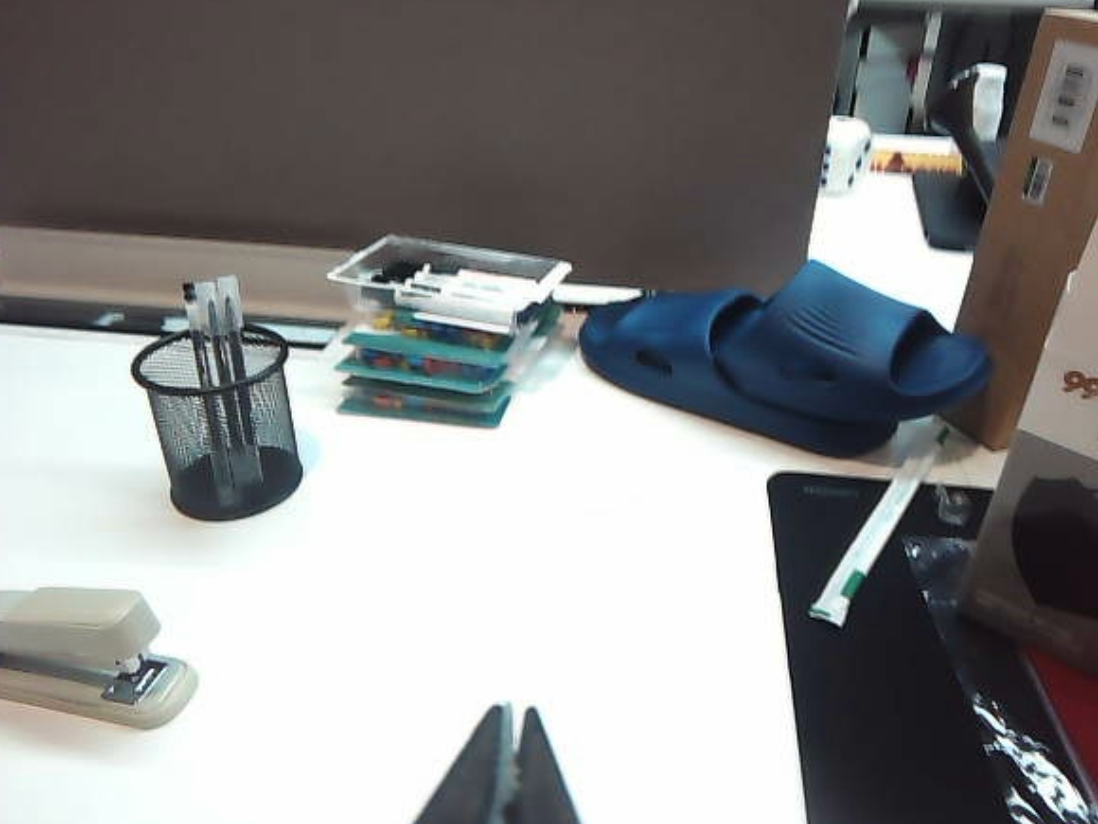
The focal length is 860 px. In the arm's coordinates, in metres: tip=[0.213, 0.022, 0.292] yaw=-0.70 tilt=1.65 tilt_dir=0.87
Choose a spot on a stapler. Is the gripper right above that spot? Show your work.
Stapler: pixel (74, 650)
Where the gripper would land: below the image
Error right in the image ≈ -0.229 m
Error up in the image ≈ 0.225 m
Image right, in the arm's axes = (cos(yaw), sin(yaw)) = (cos(-0.70), sin(-0.70)) = (0.765, -0.644)
Image up, in the arm's axes = (-sin(yaw), cos(yaw)) = (0.644, 0.765)
Move = error right × image right + error up × image up = -0.229 × (0.765, -0.644) + 0.225 × (0.644, 0.765) = (-0.030, 0.320) m
Goal = tip + move = (0.213, 0.022) + (-0.030, 0.320) = (0.183, 0.342) m
Length of the move = √((-0.030)² + 0.320²) = 0.321 m
Lined up (within 0.02 m)? 0.321 ≥ 0.02, so no
